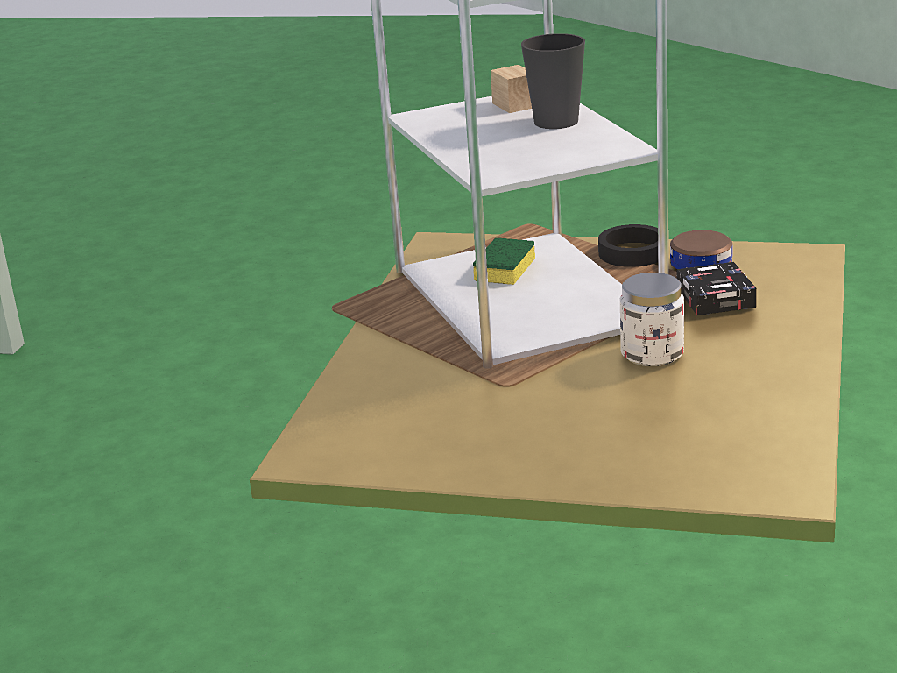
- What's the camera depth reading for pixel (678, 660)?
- Approximately 257 centimetres.
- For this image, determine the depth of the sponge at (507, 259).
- Approximately 205 centimetres.
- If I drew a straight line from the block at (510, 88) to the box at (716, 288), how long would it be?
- Approximately 38 centimetres.
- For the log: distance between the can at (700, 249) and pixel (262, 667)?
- Approximately 113 centimetres.
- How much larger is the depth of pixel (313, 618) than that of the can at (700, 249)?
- Approximately 71 centimetres.
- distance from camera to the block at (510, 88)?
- Approximately 199 centimetres.
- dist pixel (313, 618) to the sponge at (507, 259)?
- Approximately 99 centimetres.
